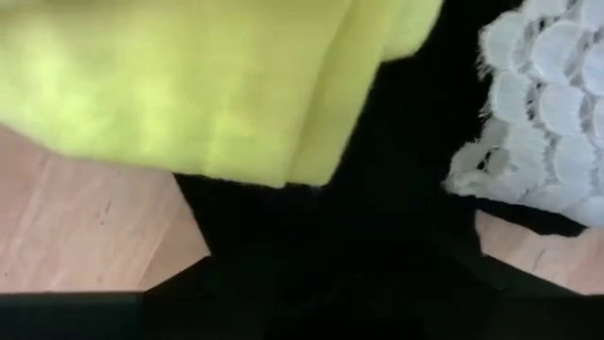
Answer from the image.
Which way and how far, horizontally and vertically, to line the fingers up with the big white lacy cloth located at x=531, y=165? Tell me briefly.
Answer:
Shift it 3.9 centimetres to the right and 3.5 centimetres up.
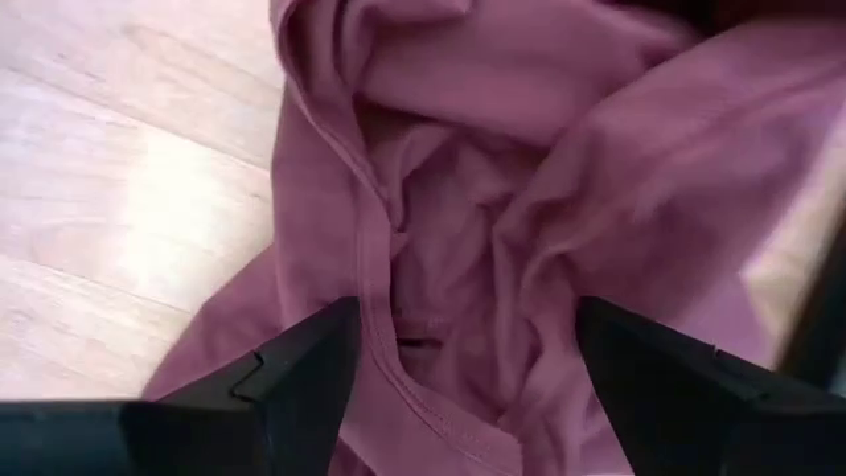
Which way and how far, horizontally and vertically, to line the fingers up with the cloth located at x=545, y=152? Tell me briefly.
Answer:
Shift it 1.8 centimetres to the right and 4.0 centimetres up.
